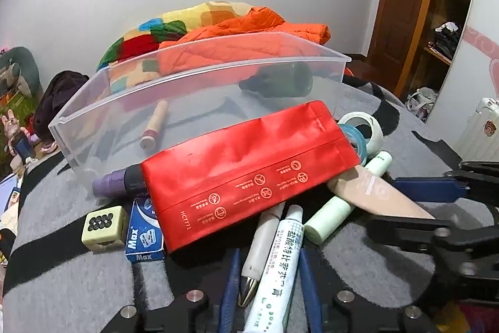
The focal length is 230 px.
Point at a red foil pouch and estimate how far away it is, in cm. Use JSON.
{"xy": [221, 177], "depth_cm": 11.9}
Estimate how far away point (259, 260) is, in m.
0.115
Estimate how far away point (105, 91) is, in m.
0.204
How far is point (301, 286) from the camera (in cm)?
10.5
